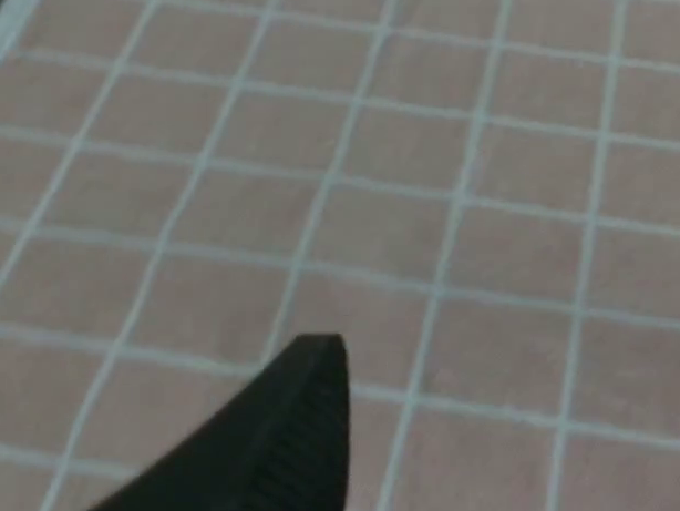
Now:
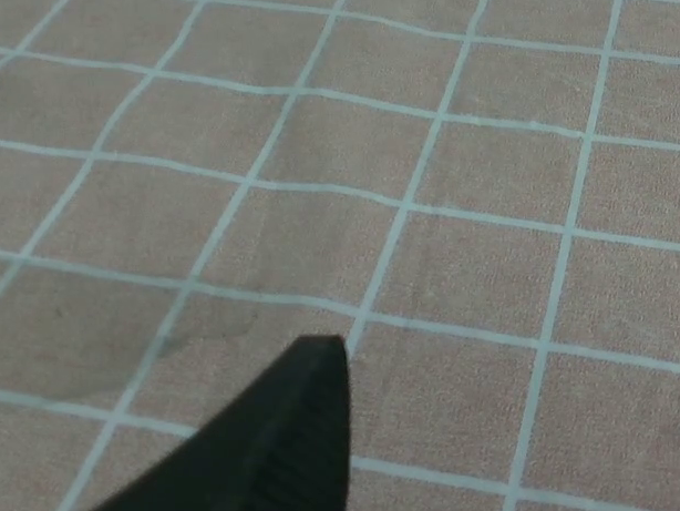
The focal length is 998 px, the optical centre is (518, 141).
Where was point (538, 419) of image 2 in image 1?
out of view
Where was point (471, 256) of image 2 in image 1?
out of view
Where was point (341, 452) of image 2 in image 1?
on the gripper
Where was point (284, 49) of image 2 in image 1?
[234, 326]
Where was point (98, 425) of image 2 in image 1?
out of view
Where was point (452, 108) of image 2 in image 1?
[410, 406]
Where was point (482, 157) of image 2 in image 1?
[441, 478]
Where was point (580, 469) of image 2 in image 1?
out of view
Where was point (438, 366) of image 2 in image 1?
out of view
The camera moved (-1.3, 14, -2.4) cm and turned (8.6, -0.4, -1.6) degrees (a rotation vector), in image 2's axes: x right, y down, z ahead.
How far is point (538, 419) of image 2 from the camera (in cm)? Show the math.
In image 1: out of view, so can't triangulate
Depth by eye ≈ 24.2 cm
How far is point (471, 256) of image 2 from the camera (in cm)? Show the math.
In image 1: out of view, so can't triangulate
Depth by eye ≈ 27.8 cm
